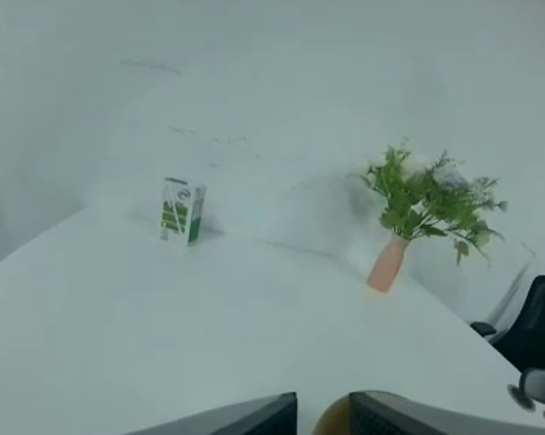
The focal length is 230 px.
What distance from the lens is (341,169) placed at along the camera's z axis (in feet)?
1.763

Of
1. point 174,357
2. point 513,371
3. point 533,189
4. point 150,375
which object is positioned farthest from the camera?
point 533,189

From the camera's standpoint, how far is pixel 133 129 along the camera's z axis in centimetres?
46.3

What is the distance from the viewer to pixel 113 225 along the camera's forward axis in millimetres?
435

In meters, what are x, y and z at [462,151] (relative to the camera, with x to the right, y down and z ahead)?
(0.539, -0.230, 0.556)

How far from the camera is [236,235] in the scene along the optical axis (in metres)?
0.543

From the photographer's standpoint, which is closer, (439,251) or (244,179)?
(244,179)

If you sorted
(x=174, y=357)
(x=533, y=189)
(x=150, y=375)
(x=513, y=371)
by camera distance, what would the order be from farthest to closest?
(x=533, y=189), (x=513, y=371), (x=174, y=357), (x=150, y=375)

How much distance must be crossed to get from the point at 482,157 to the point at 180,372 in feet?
2.980

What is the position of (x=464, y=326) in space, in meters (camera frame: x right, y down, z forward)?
(0.445, 0.238, 0.382)

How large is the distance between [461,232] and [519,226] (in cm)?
74.0

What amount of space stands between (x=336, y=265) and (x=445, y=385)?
361 millimetres

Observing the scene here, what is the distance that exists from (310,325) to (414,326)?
0.223m

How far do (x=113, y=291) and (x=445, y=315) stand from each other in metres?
0.648

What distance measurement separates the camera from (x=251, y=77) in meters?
0.467

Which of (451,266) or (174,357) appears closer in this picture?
(174,357)

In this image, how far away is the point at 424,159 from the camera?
0.421 meters

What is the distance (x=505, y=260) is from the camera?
0.720 m

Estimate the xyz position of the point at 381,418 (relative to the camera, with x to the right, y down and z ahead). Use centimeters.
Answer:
(3.7, 7.2, 5.7)

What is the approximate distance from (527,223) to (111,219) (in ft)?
4.851

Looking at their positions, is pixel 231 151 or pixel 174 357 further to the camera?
pixel 231 151

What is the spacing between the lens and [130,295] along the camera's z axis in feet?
0.848

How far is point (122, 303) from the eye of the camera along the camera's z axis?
24.2 cm
